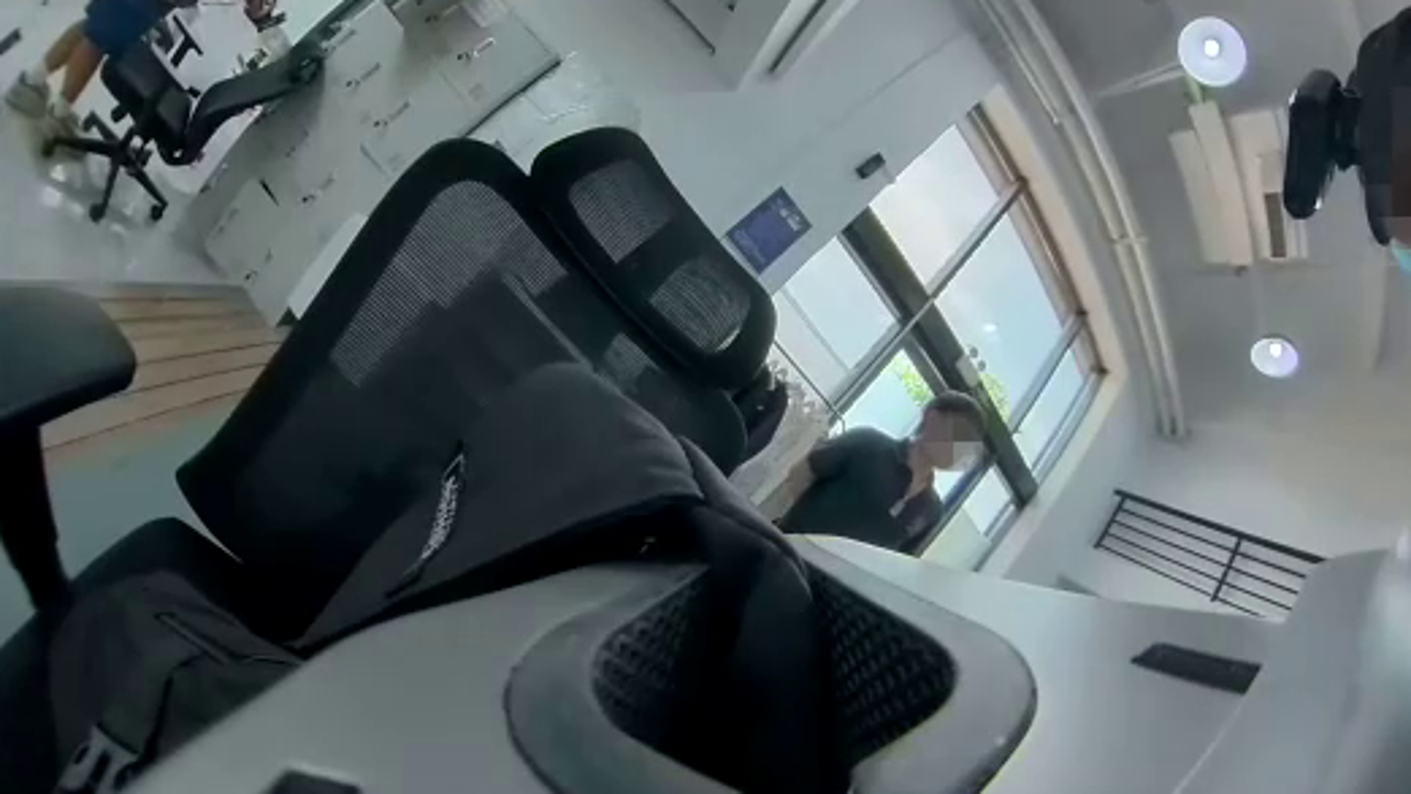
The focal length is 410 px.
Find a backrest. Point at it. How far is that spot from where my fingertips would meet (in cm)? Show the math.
Where the fingertips would meet: at (776, 529), depth ≈ 11.0 cm
Backrest: at (602, 185), depth ≈ 44.7 cm
Forward = object depth − fingertip depth = 44.7 − 11.0 = 33.7 cm
Right of the fingertips ≈ -17.8 cm
Down from the fingertips ≈ -23.6 cm
Distance = √(forward² + right² + down²) = √(33.7² + (-17.8)² + (-23.6)²) = 44.8 cm
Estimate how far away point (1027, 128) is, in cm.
298.3
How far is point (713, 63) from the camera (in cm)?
213.7
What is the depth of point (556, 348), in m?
0.442
